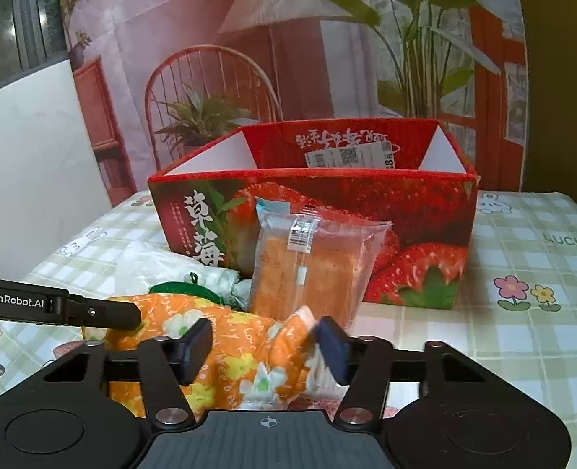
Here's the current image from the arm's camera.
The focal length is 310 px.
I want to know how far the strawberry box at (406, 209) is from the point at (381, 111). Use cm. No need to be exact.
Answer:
approx. 41 cm
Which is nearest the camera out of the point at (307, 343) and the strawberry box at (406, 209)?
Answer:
the point at (307, 343)
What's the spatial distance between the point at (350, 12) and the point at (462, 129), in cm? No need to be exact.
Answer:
approx. 30 cm
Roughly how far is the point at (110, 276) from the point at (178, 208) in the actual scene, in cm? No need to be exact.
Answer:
approx. 18 cm
